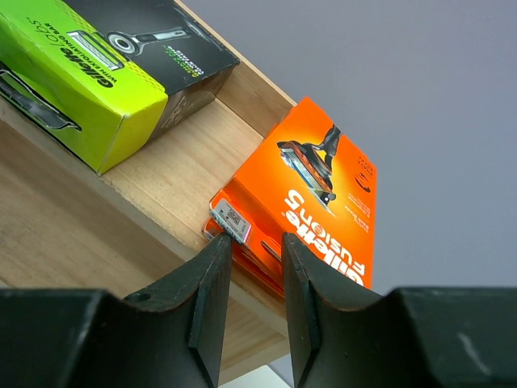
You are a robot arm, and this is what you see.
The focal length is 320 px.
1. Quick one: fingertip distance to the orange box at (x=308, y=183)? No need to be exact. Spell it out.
Seventy-three millimetres
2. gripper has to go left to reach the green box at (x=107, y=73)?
Yes
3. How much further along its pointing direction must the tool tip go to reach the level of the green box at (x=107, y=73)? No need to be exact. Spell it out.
Ninety-two millimetres
